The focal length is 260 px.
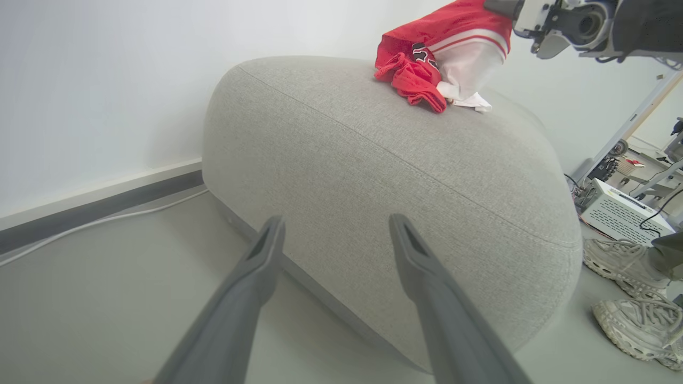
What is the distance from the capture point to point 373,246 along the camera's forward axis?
307 mm

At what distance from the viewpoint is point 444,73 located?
1.301ft

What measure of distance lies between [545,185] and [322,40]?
2.176ft

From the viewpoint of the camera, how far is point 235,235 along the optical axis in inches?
22.41

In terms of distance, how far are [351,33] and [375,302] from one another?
0.787m

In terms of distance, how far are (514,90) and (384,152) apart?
1167mm

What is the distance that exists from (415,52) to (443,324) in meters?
0.431

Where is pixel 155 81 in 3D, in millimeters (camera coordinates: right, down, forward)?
(-334, -216, 452)

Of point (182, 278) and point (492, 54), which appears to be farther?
point (182, 278)

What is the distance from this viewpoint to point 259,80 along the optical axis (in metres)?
0.369

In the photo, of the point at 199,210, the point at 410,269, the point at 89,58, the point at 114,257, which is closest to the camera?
the point at 410,269

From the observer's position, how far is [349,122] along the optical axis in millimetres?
318

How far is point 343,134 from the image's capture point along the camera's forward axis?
313mm

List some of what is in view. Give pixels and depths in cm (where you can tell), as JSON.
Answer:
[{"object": "white perforated box", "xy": [624, 210], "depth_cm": 103.3}, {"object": "white cable", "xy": [107, 220]}]

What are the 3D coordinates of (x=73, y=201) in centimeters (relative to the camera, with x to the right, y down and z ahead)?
(-48.3, -0.3, 44.6)

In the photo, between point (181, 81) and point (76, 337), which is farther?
point (181, 81)

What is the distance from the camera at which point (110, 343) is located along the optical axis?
343 millimetres

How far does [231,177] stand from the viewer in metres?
0.411
